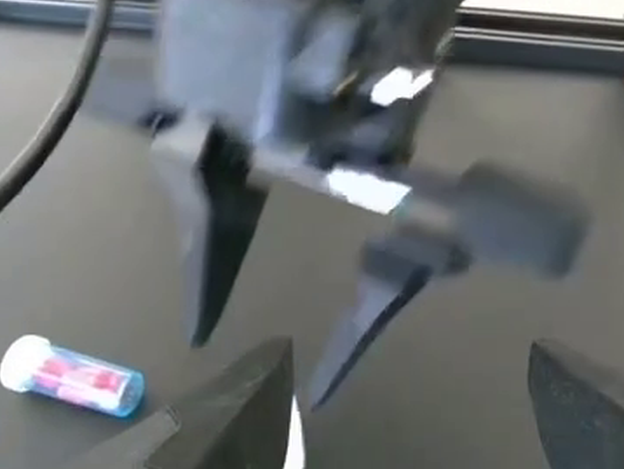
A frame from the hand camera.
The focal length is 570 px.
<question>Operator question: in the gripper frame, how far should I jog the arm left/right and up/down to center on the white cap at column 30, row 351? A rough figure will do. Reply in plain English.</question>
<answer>To line the gripper up with the white cap at column 30, row 351 in its own frame, it should move 0.17 metres to the left and 0.08 metres down.</answer>
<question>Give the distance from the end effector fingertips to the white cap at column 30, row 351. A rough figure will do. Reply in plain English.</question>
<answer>The distance from the fingertips to the white cap at column 30, row 351 is 0.24 metres.</answer>
